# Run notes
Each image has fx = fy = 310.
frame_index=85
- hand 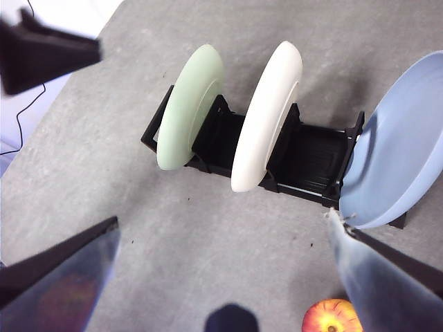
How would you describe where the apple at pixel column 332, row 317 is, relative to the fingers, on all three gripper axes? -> 0.108m to the right, 0.189m down, 0.126m forward.
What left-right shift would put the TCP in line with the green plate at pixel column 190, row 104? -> 0.046m to the left.
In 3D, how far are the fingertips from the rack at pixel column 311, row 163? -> 0.350m.
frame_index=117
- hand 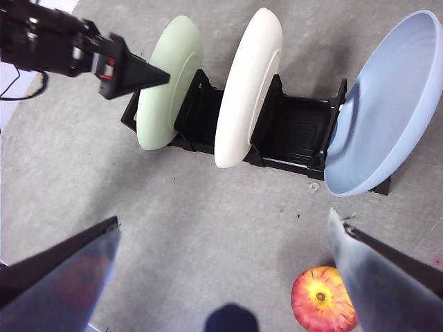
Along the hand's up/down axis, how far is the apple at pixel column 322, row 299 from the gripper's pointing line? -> 0.171m down.
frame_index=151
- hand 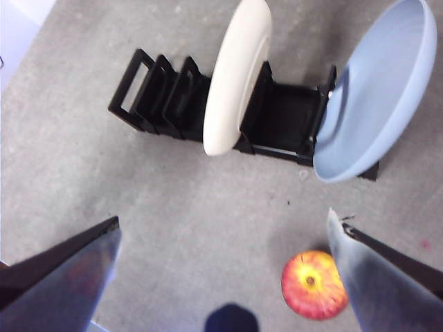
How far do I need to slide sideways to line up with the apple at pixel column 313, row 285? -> 0.089m to the right.
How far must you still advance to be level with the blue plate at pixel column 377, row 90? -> 0.236m.
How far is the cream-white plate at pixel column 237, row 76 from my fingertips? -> 0.206m.
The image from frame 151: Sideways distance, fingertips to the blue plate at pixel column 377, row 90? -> 0.166m to the right.
